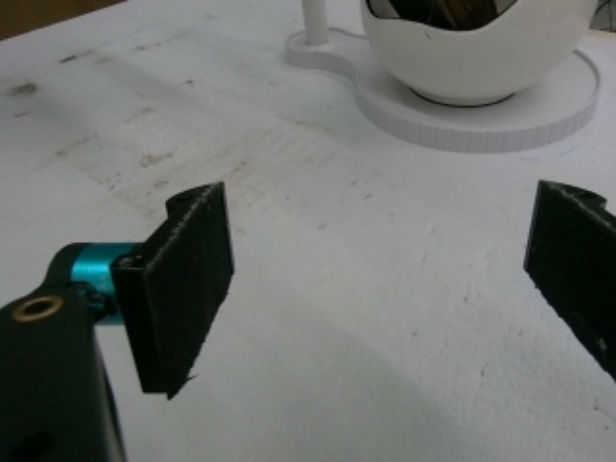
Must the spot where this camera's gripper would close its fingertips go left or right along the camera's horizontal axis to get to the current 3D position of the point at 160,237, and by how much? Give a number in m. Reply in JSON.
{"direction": "left", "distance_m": 0.048}

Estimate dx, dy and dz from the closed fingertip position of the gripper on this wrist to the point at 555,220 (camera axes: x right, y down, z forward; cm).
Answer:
(3.9, -0.9, -1.9)

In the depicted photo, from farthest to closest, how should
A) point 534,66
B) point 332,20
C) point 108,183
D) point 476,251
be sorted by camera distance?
point 332,20 > point 108,183 > point 534,66 > point 476,251

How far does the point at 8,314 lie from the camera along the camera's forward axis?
2.76 inches

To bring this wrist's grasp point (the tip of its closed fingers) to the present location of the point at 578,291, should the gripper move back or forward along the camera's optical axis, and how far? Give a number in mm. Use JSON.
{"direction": "back", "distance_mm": 27}

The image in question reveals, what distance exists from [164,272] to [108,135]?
276mm

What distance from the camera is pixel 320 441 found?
0.459 feet

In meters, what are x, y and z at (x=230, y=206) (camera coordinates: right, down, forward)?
(-0.042, -0.013, 0.237)

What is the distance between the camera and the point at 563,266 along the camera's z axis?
90 millimetres

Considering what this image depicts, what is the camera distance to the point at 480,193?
21.6 cm

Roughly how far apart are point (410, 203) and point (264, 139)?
116 millimetres

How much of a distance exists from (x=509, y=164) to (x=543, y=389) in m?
0.135

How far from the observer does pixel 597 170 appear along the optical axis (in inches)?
8.54

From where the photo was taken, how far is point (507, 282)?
0.568 feet

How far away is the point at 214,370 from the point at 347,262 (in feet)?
0.240

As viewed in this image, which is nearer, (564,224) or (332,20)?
(564,224)

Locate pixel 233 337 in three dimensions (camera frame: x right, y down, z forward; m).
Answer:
(-0.030, 0.044, 0.175)

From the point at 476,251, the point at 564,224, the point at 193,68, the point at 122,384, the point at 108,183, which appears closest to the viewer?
the point at 564,224

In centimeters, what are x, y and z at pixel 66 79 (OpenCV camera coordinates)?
(-22.2, -14.0, 40.7)

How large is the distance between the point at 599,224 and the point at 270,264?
14.5 centimetres

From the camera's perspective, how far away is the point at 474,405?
140mm

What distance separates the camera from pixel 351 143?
266 millimetres

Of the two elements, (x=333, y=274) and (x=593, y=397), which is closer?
(x=593, y=397)

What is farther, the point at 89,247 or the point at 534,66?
the point at 534,66

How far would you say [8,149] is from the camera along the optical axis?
1.053 feet

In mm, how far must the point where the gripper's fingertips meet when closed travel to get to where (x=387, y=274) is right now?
79

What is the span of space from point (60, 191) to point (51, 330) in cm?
23.8
